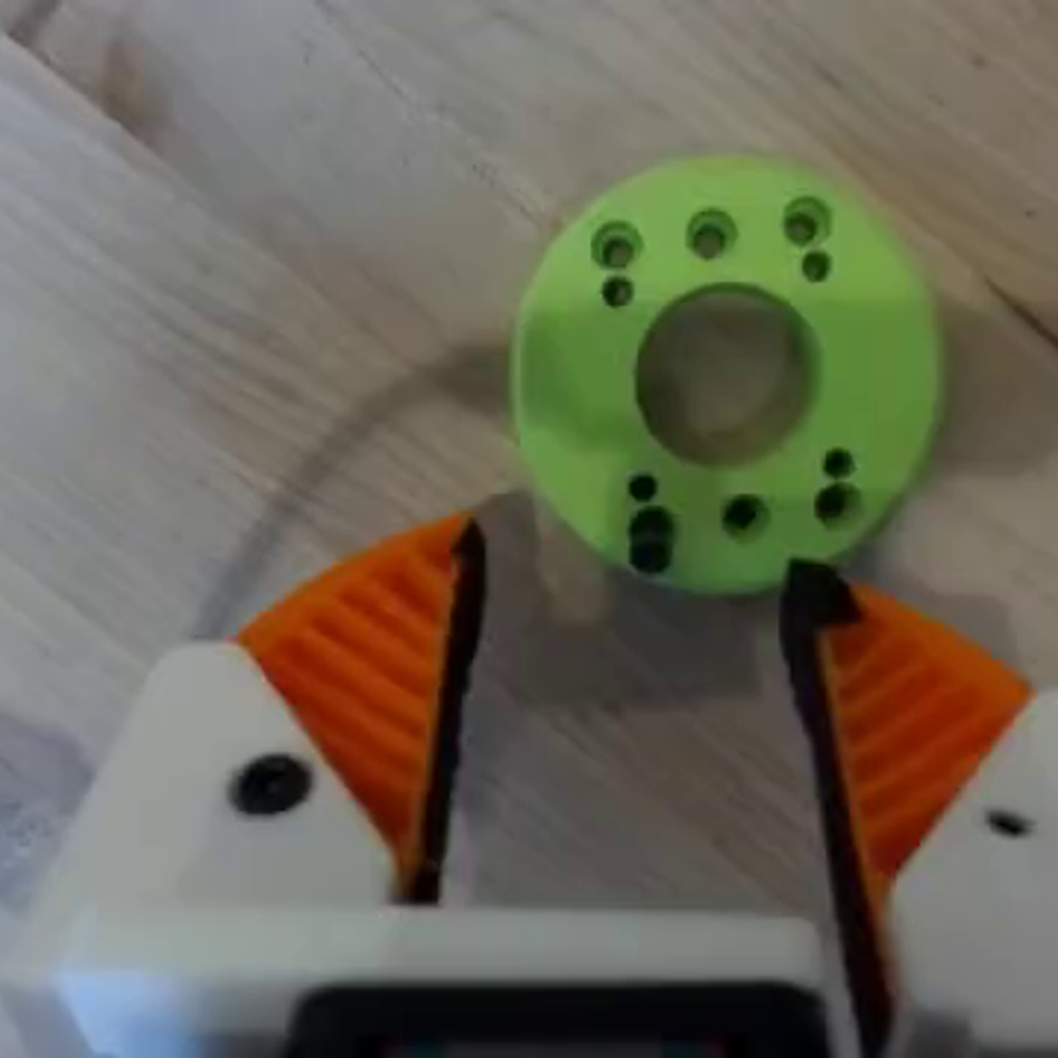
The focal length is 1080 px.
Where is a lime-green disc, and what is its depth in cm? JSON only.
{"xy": [715, 221], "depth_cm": 21.6}
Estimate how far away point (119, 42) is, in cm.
22.8
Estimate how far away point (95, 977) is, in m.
0.103
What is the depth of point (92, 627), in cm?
24.0
